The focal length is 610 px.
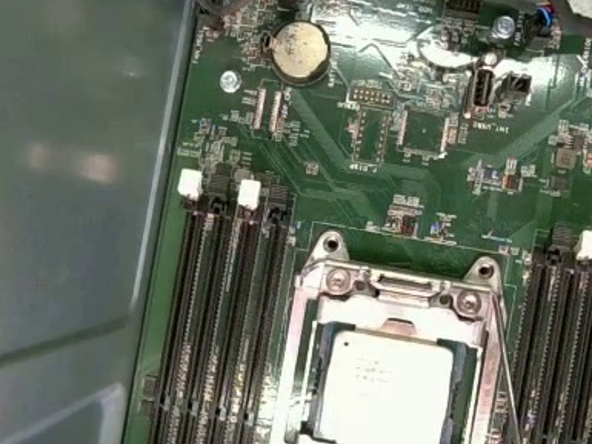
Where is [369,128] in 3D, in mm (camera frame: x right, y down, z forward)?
(27, -34, 220)

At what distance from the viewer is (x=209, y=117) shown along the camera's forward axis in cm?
22.7

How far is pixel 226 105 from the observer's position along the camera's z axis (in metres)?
0.226

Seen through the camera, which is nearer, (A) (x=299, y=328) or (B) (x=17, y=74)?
(B) (x=17, y=74)

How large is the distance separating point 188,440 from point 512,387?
0.117 m

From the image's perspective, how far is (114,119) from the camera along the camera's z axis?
182 mm

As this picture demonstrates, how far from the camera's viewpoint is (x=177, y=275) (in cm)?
21.9

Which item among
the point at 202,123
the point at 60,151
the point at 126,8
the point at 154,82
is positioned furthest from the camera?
the point at 202,123

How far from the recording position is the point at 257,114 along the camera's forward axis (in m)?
0.224

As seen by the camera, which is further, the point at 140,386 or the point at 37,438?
the point at 140,386

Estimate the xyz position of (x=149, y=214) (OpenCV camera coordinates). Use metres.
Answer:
(-0.051, -0.003, 0.219)

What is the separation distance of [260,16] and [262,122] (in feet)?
0.129

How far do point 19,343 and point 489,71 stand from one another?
16.4 centimetres

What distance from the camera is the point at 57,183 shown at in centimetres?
15.6

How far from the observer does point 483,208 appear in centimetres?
21.4

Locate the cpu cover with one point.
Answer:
[392, 286]

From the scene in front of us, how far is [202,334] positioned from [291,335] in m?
0.032

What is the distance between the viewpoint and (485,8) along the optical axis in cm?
21.7
